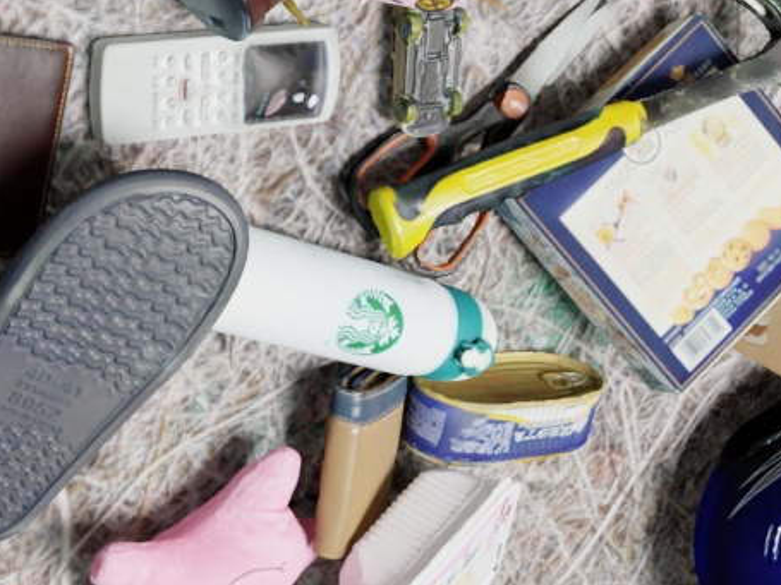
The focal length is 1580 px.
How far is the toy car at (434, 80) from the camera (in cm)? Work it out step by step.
Edge pixels: (431, 9), (425, 137)
True size across the line of sight ≈ 7.6 cm
Size in pixels = sqrt((431 - 425)^2 + (137 - 9)^2) = 128 px
Distance = focal length * true size / size in pixels = 1580 * 7.6 / 128 = 93.8 cm
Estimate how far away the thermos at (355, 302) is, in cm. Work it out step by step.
Edge pixels: (237, 282), (493, 354)
True size across the line of sight ≈ 16.2 cm
Size in pixels = sqrt((493 - 237)^2 + (354 - 282)^2) = 266 px
Distance = focal length * true size / size in pixels = 1580 * 16.2 / 266 = 96.2 cm
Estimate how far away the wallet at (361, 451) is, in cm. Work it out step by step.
Edge pixels: (369, 369), (339, 559)
True size across the line of sight ≈ 12.4 cm
Size in pixels = sqrt((369 - 339)^2 + (559 - 369)^2) = 192 px
Distance = focal length * true size / size in pixels = 1580 * 12.4 / 192 = 102.0 cm
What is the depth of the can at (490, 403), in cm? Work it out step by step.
Edge pixels: (405, 408), (597, 408)
True size across the line of sight ≈ 13.0 cm
Size in pixels = 597 - 405 = 192 px
Distance = focal length * true size / size in pixels = 1580 * 13.0 / 192 = 107.0 cm
